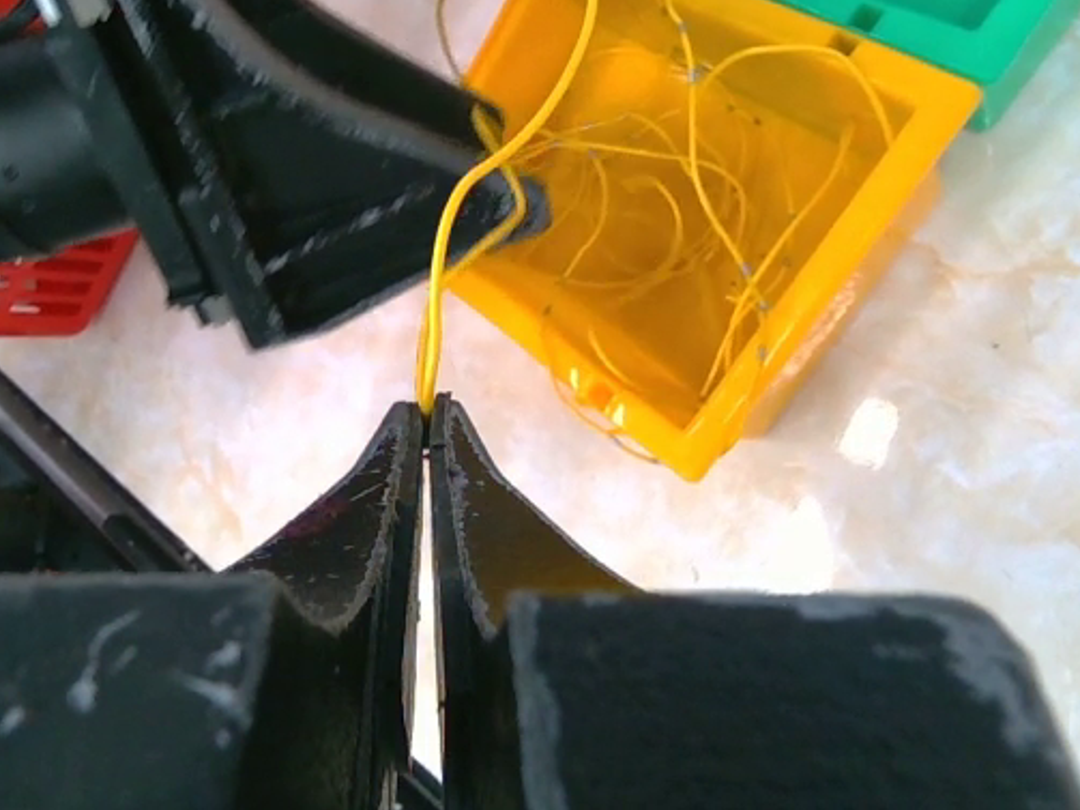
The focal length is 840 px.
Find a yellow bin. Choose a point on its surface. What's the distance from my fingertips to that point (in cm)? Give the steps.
Where the fingertips would meet: at (429, 418), depth ≈ 14.9 cm
Yellow bin: at (625, 297), depth ≈ 31.8 cm
Forward = object depth - fingertip depth = 31.8 - 14.9 = 16.9 cm
Right of the fingertips ≈ 7.0 cm
Down from the fingertips ≈ -2.2 cm
Total distance = sqrt(forward^2 + right^2 + down^2) = sqrt(16.9^2 + 7.0^2 + (-2.2)^2) = 18.4 cm
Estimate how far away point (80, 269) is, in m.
0.47
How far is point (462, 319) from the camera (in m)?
0.36
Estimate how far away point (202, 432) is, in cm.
43.8
